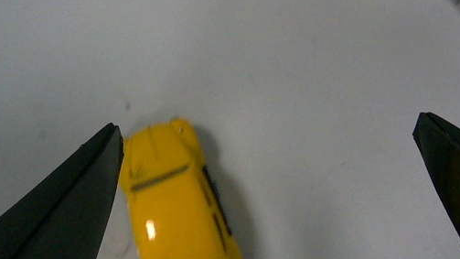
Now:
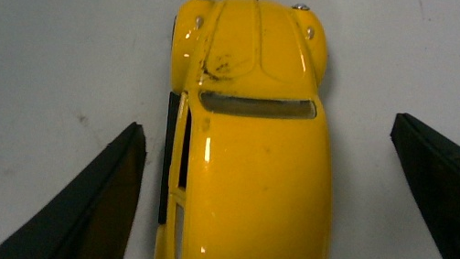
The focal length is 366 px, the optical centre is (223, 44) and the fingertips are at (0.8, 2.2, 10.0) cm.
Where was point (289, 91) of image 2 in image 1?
[175, 163]
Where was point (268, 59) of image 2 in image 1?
[160, 154]
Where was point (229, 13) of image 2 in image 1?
[135, 141]
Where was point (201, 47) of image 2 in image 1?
[127, 163]
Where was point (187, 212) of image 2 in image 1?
[138, 247]
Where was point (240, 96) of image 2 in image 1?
[151, 179]
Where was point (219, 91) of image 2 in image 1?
[140, 182]
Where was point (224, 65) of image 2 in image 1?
[140, 167]
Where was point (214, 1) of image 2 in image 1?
[127, 139]
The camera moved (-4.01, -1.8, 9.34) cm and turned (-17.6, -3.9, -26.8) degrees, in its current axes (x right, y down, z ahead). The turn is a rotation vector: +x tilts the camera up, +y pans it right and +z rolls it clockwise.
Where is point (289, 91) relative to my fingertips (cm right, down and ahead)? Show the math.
Same point in image 1: (175, 163)
Lens distortion: small
Corrected for the turn = (175, 163) rotated by (17.6, 3.9, 26.8) degrees = (180, 23)
Parallax in x = 180 - 289 = -109 px
Pixels from centre = 180 - 223 = -43 px
Depth = (focal length * move right - pixels from centre * move ahead) / parallax = (366 * (-4.01) - (-43) * 9.34) / (-109) = (-1467.66 - (-401.62)) / (-109) = -1066.04 / (-109) = 9.8 cm
Right of the camera = (x - centre x) * depth / focal length = (289 - 223) * 9.8 / 366 = 1.8 cm
Down from the camera = (y - centre y) * depth / focal length = (91 - 44) * 9.8 / 366 = 1.3 cm
From the fingertips = (right, down, depth) - fingertips = (1.8, 1.3, 9.8) - (0.8, 2.2, 10.0) = (1.0, -0.9, -0.2) cm
If I closed now, would that point be between the fingertips? yes
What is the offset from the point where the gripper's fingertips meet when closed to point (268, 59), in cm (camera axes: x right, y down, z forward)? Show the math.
Same point in image 1: (160, 154)
Lens distortion: small
Corrected for the turn = (160, 154) rotated by (17.6, 3.9, 26.8) degrees = (171, 9)
Parallax in x = 171 - 268 = -97 px
Pixels from centre = 171 - 223 = -52 px
Depth = (focal length * move right - pixels from centre * move ahead) / parallax = (366 * (-4.01) - (-52) * 9.34) / (-97) = (-1467.66 - (-485.68)) / (-97) = -981.98 / (-97) = 10.1 cm
Right of the camera = (x - centre x) * depth / focal length = (268 - 223) * 10.1 / 366 = 1.2 cm
Down from the camera = (y - centre y) * depth / focal length = (59 - 44) * 10.1 / 366 = 0.4 cm
From the fingertips = (right, down, depth) - fingertips = (1.2, 0.4, 10.1) - (0.8, 2.2, 10.0) = (0.4, -1.8, 0.1) cm
If I closed now, would that point be between the fingertips? maybe
